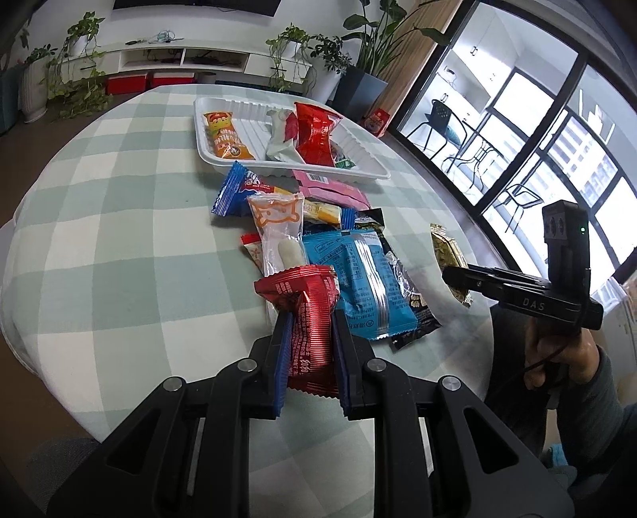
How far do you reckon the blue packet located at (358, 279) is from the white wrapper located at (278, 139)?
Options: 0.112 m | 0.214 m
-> 0.214 m
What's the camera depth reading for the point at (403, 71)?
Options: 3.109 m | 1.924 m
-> 1.924 m
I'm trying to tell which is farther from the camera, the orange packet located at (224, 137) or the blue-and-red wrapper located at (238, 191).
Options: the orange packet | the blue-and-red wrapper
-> the orange packet
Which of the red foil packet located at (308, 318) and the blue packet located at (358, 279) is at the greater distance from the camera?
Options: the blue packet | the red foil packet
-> the blue packet
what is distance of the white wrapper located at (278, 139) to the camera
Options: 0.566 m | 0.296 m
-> 0.296 m
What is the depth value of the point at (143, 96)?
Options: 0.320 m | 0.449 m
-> 0.320 m
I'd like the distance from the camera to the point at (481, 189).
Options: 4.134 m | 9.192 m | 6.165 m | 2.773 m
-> 2.773 m
